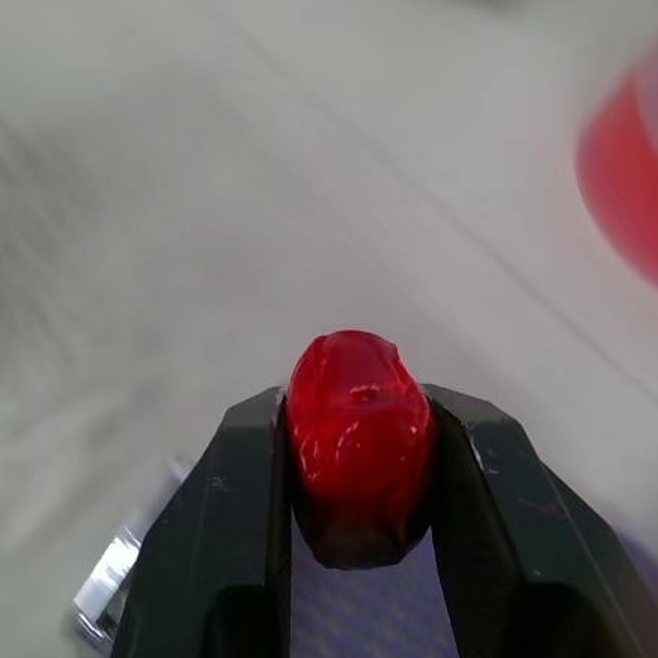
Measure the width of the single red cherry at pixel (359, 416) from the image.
Around 1.9 cm, I'd say.

